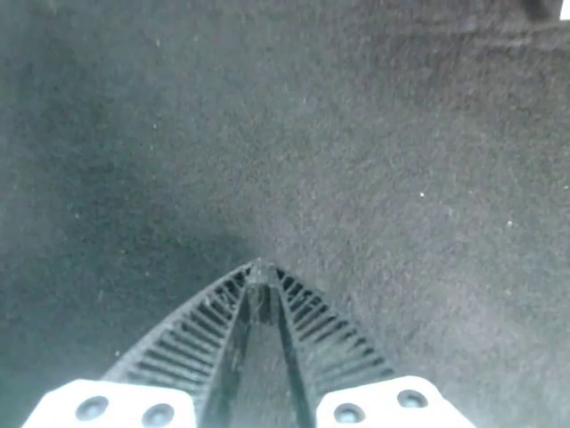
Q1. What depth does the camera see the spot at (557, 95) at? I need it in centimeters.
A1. 15.0 cm

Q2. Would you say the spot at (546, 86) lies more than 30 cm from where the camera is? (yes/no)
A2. No

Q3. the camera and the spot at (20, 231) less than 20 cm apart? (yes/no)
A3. Yes

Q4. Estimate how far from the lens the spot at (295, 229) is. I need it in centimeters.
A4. 14.2 cm

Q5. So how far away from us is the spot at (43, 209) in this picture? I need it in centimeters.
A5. 14.4 cm

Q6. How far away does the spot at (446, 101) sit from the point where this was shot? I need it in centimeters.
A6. 14.9 cm

